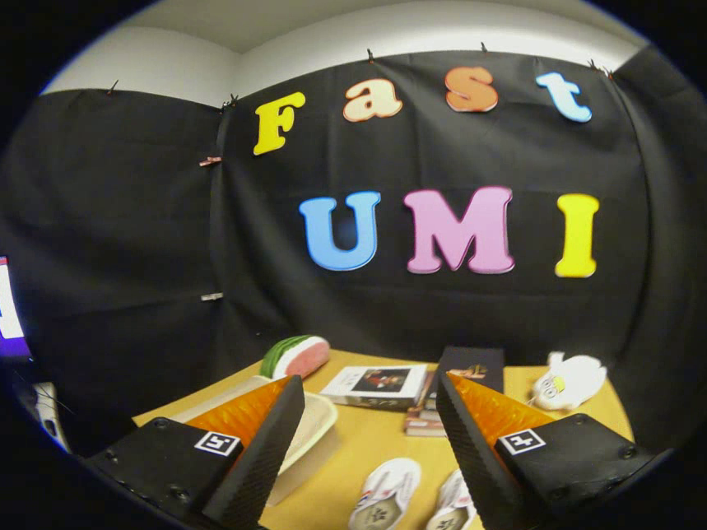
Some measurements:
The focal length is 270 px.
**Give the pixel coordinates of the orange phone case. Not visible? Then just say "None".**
None

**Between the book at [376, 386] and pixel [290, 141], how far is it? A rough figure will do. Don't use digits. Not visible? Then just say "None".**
One hundred twelve centimetres.

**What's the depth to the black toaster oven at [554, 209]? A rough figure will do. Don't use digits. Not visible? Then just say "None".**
None

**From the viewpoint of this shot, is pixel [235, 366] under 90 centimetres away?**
No.

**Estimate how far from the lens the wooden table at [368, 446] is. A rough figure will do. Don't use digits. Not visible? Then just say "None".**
Forty-four centimetres.

